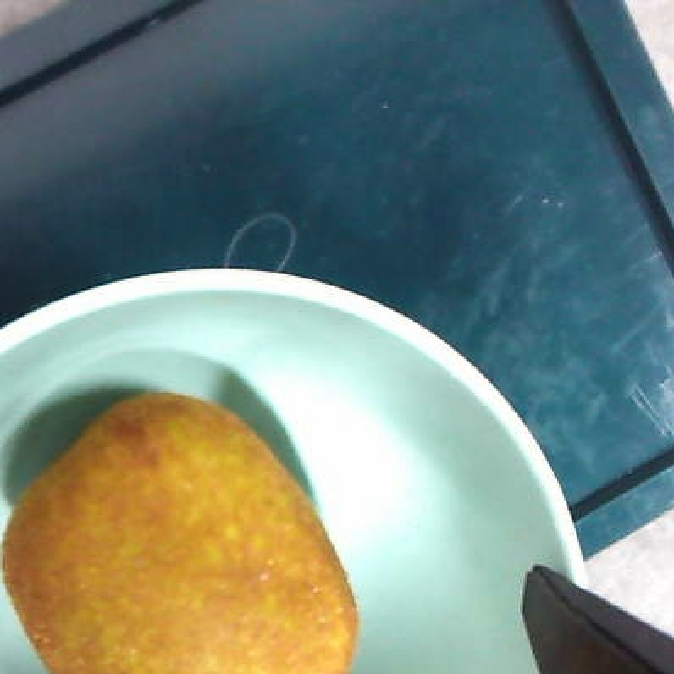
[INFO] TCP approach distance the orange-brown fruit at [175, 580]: 0.9 cm
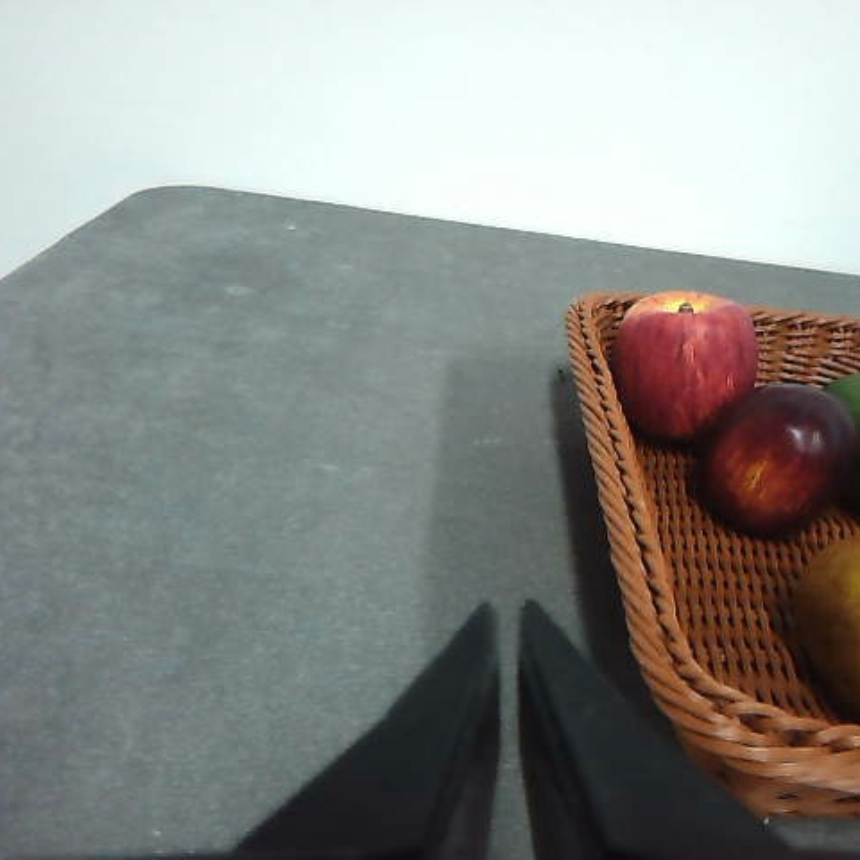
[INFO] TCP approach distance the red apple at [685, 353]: 25.1 cm
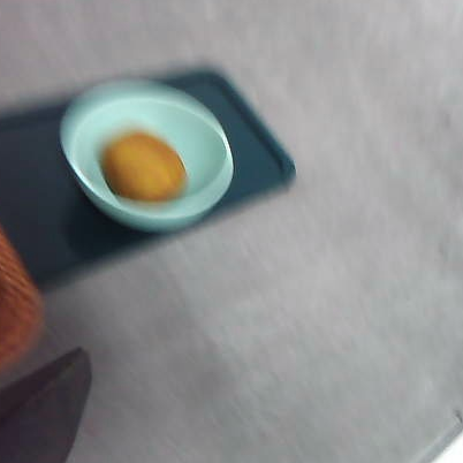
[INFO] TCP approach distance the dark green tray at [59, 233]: 26.0 cm
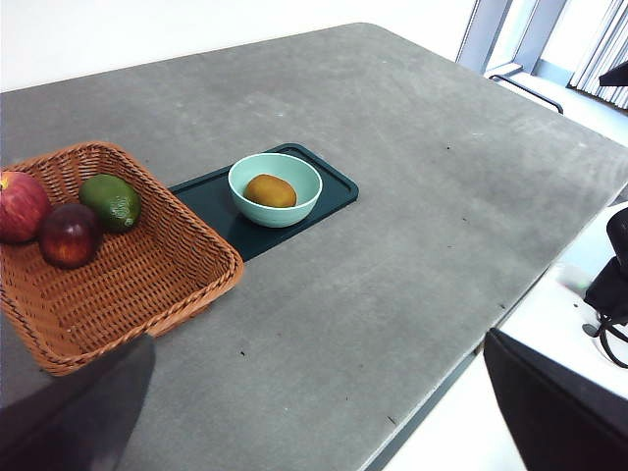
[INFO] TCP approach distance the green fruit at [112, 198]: 37.4 cm
